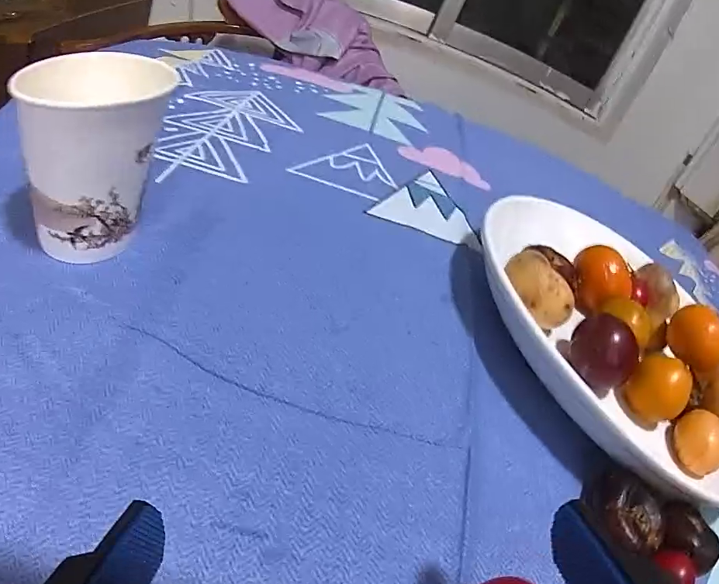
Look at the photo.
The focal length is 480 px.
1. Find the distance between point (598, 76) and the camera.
Looks like 127.2cm.
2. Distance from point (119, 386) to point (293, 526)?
They're about 8.0cm apart.
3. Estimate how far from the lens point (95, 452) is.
Point (95, 452) sits about 13.3cm away.
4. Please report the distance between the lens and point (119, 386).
15.5cm, roughly.
